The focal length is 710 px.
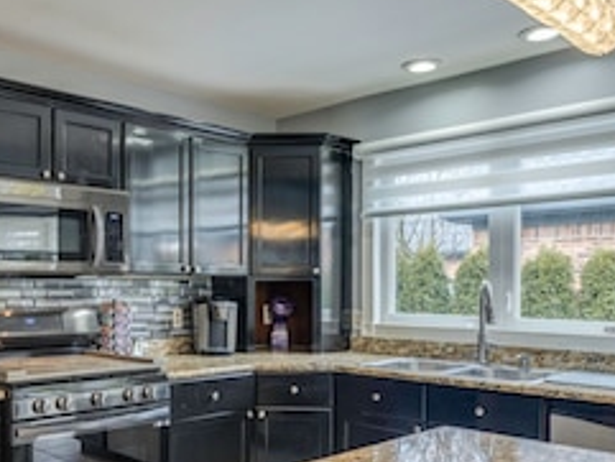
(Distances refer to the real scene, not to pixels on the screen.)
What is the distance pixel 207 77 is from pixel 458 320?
6.11ft

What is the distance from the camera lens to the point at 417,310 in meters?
4.16

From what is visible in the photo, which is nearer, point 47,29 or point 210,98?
point 47,29

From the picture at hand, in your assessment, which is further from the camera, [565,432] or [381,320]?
[381,320]

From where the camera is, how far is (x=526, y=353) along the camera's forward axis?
3639 mm

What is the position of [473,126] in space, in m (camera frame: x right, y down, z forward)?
(0.79, -0.51, 3.88)

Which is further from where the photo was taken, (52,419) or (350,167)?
(350,167)

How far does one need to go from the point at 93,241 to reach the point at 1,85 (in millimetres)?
800

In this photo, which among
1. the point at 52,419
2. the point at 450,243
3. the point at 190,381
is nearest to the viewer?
the point at 52,419

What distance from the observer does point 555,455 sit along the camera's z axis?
178 cm

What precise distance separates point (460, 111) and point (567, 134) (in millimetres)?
552

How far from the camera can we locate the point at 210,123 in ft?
13.9

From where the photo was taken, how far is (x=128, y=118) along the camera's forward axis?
3.49 metres

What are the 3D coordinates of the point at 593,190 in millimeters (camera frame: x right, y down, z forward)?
(1241, -164, 3550)

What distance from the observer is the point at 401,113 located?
4.19 meters

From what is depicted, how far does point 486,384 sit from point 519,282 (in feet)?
2.71

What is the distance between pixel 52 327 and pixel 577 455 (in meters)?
2.46

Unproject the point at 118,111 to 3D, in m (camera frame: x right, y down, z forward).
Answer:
(-0.93, -0.58, 3.42)

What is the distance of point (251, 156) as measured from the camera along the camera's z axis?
4.15m

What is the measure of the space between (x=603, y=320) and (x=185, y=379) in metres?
1.93

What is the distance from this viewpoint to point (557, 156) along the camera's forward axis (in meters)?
3.68

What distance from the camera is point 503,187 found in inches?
150

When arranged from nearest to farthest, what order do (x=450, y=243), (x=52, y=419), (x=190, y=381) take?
1. (x=52, y=419)
2. (x=190, y=381)
3. (x=450, y=243)
